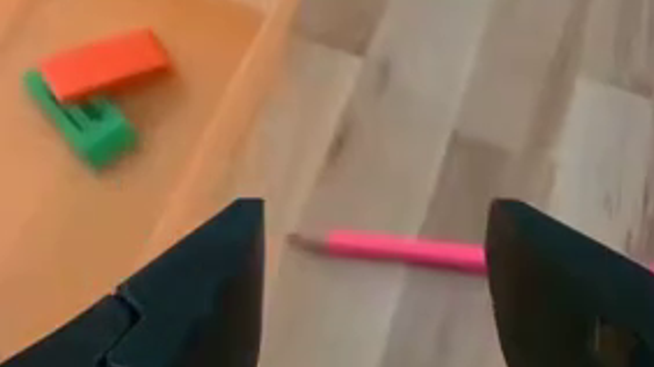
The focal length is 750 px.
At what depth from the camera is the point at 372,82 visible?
31.2 cm

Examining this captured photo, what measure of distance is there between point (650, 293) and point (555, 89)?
25.5 cm

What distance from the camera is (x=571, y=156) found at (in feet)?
1.00

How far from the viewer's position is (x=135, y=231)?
0.27 metres

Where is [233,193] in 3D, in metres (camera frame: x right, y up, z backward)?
(-0.035, -0.003, -0.283)

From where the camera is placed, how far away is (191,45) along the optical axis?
0.31m

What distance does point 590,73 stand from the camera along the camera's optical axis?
32.5 cm

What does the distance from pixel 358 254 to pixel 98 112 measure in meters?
0.11

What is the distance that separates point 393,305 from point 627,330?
0.660 ft

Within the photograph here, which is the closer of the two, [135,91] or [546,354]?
[546,354]

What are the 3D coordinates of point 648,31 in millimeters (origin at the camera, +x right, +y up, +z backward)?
(147, 70, -339)

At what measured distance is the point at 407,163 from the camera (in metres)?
0.30

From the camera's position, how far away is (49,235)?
26.9 cm

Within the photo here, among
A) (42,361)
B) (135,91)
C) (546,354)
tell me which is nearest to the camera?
(42,361)

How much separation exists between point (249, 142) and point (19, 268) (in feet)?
0.31

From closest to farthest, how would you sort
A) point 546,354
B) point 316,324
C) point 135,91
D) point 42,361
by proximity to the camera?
point 42,361 < point 546,354 < point 316,324 < point 135,91

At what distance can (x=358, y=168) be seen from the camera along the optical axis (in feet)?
0.96

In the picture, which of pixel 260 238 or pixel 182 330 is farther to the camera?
pixel 260 238

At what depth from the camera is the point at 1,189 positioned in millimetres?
275

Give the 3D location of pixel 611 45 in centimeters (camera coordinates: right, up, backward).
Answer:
(12.7, 6.2, -33.3)

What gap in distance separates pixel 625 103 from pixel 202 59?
0.591ft

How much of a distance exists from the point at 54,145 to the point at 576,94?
0.21 m

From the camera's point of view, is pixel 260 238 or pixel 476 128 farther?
pixel 476 128
